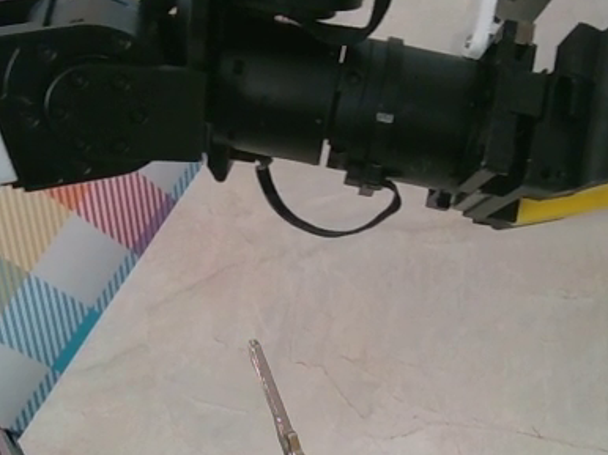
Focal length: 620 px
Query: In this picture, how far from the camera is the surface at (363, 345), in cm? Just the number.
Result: 41.8
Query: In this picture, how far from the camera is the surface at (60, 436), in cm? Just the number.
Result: 61.2
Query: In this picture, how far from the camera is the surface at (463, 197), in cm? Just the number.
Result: 26.5
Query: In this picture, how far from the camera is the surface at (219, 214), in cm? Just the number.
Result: 65.8
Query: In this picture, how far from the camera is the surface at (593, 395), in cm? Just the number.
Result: 29.7
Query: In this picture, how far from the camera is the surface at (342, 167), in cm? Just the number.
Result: 26.1
